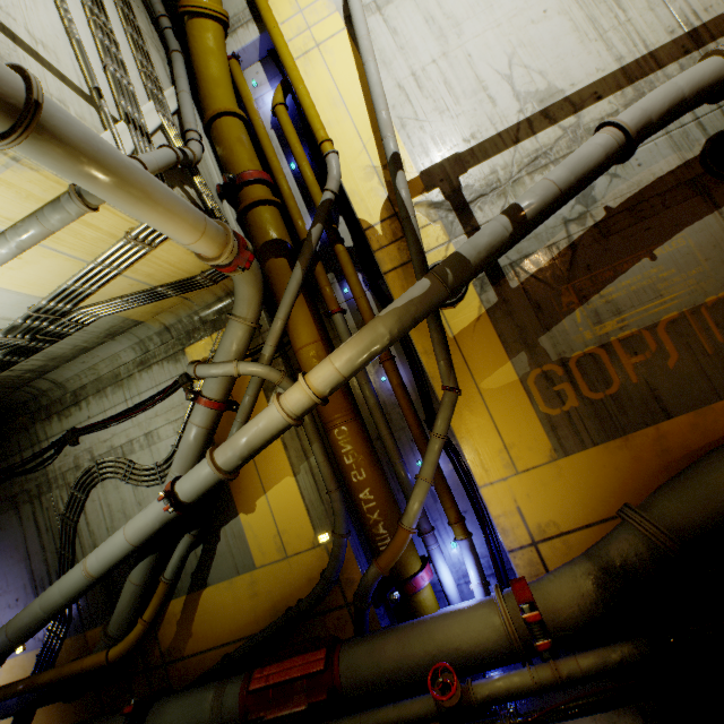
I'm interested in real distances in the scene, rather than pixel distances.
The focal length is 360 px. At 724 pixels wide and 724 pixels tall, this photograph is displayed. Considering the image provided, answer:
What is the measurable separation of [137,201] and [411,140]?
198 inches

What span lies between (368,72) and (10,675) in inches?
555

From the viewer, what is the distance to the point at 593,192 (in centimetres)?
595

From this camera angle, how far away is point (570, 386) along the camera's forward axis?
18.9 feet

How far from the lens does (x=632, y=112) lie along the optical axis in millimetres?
4801

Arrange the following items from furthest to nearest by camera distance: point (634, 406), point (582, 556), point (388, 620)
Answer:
point (388, 620) > point (634, 406) > point (582, 556)

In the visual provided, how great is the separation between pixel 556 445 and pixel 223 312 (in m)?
6.50

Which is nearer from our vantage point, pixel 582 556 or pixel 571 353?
pixel 582 556

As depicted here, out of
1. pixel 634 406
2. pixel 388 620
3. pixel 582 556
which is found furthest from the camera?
pixel 388 620

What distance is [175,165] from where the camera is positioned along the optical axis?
207 inches

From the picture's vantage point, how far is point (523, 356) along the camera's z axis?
5.97 metres

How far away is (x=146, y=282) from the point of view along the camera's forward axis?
603cm

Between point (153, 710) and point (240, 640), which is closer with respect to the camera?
point (153, 710)

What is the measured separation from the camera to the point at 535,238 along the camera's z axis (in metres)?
6.09

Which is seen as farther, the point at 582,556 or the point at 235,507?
the point at 235,507

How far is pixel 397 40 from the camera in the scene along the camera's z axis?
6.96m

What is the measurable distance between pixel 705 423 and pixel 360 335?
525cm

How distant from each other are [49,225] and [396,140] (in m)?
5.23

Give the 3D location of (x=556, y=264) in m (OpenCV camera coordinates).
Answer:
(3.21, -1.62, 5.98)

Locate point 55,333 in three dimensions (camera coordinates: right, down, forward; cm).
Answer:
(-522, -49, 618)

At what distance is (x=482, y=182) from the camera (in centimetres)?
636

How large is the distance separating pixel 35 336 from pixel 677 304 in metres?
10.3

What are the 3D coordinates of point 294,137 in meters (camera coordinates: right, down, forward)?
(-1.37, -4.56, 7.34)
